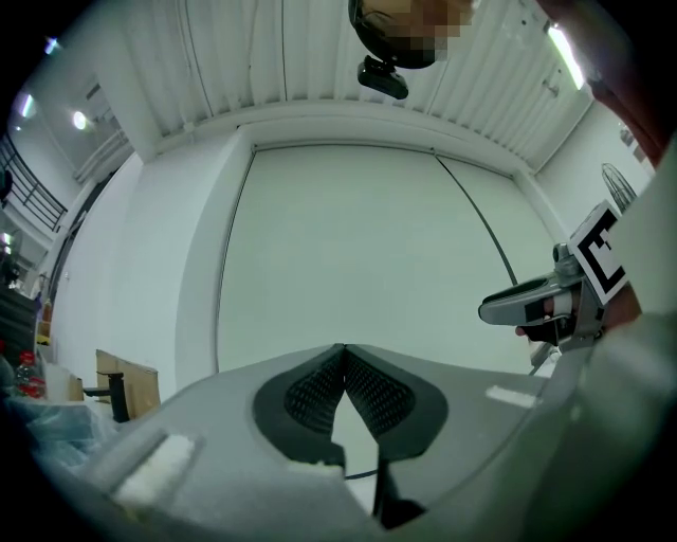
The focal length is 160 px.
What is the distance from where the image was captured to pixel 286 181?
921 millimetres

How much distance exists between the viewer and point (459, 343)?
0.59 metres

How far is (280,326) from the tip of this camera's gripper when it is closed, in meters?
0.56

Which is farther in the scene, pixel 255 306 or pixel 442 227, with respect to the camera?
pixel 442 227

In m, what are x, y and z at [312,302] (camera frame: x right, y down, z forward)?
(-0.110, 0.137, 0.631)

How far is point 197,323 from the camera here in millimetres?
451

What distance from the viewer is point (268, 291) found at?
0.63 metres

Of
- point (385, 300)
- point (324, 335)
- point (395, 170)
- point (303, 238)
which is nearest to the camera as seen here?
point (324, 335)

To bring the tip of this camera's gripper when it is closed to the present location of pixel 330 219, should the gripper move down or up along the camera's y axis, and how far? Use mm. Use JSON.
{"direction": "up", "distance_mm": 308}

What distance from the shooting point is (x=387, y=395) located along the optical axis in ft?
0.21

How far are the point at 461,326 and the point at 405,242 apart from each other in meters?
0.50

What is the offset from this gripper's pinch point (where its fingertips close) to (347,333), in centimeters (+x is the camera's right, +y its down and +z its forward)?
(2.2, 20.1, 48.1)

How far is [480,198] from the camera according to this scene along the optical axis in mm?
1071

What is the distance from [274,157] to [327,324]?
126.1cm

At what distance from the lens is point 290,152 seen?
3.529ft

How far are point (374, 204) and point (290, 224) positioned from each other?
1.608 ft

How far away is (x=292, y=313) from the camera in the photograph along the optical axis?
0.61 meters

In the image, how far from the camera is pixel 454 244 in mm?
818

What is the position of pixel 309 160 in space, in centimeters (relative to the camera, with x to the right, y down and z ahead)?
(-22.5, -79.9, 103.7)

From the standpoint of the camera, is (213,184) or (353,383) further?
(213,184)

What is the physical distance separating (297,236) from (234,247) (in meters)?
0.33

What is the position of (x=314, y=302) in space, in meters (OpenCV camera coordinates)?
(-0.102, 0.137, 0.633)

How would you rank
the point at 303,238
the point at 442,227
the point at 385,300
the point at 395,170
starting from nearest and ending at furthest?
the point at 385,300 → the point at 303,238 → the point at 442,227 → the point at 395,170

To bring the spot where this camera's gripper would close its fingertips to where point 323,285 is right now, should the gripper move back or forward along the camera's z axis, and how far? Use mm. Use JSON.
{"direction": "forward", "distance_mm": 554}

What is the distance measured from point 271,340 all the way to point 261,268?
0.31 metres

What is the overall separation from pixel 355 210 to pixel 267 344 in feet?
2.56

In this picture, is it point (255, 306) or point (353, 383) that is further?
point (255, 306)
